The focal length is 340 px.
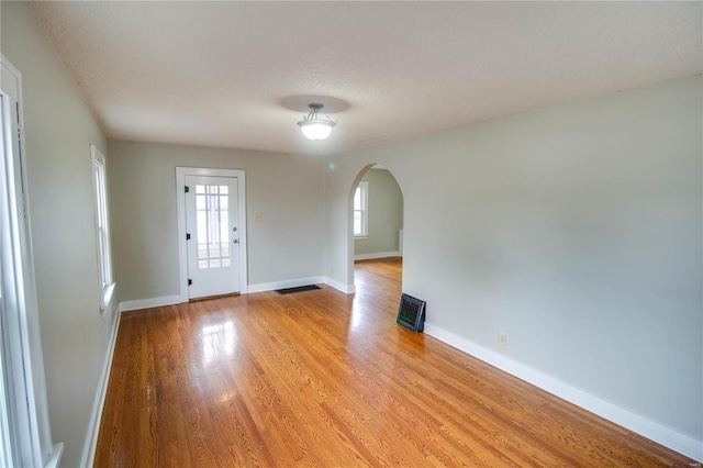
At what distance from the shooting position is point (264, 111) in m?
3.01

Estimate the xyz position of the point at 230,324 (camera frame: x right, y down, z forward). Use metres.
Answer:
(-1.52, 1.13, 4.31)

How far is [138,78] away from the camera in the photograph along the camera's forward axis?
224 cm

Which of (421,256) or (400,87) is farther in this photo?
(421,256)

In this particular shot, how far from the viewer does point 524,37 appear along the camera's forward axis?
1664 millimetres

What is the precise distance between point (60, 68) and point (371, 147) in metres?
3.55

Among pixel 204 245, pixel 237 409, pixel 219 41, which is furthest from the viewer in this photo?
pixel 204 245

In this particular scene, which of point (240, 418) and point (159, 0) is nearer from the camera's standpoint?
point (159, 0)

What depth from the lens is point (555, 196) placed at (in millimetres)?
2793

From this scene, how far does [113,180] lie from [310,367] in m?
3.68

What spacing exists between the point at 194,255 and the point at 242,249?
0.70m

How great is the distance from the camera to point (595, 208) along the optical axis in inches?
100

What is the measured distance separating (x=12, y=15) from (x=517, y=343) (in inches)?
148

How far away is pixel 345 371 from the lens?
10.5 ft

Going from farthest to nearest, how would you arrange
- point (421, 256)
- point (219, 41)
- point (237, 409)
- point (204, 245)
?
point (204, 245)
point (421, 256)
point (237, 409)
point (219, 41)

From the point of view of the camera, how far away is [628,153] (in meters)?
2.38

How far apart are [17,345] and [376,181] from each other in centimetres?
846

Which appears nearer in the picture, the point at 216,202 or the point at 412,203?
the point at 412,203

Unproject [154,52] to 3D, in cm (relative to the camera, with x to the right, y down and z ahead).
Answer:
(-106, -97, 184)

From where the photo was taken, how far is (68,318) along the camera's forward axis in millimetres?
1772

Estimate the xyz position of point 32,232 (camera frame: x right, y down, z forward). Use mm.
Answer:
(-1205, -6, 1300)

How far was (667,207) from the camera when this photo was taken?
2.22 meters

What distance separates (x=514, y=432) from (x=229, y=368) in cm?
243
